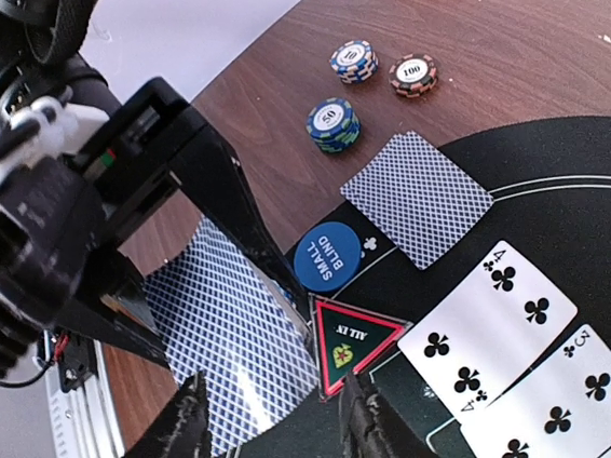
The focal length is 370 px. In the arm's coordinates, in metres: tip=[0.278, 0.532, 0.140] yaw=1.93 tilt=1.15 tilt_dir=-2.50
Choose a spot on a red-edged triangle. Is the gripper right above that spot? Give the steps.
Red-edged triangle: pixel (353, 334)
Where the gripper would land: (276, 392)
Offset right in the image ≈ -0.018 m (measured in the arm's xy plane; from this camera angle, the point appears right of the landing spot)
Offset up in the image ≈ 0.045 m
Image right, in the arm's axes = (cos(yaw), sin(yaw)) = (cos(1.93), sin(1.93)) = (-0.352, 0.936)
Image up, in the arm's axes = (-sin(yaw), cos(yaw)) = (-0.936, -0.352)
Move = offset right × image right + offset up × image up = -0.018 × (-0.352, 0.936) + 0.045 × (-0.936, -0.352) = (-0.036, -0.033) m
Goal = tip + move = (0.278, 0.532) + (-0.036, -0.033) = (0.242, 0.499) m
Length of the move = √((-0.036)² + (-0.033)²) = 0.049 m
Lined up (within 0.02 m)? 0.049 ≥ 0.02, so no
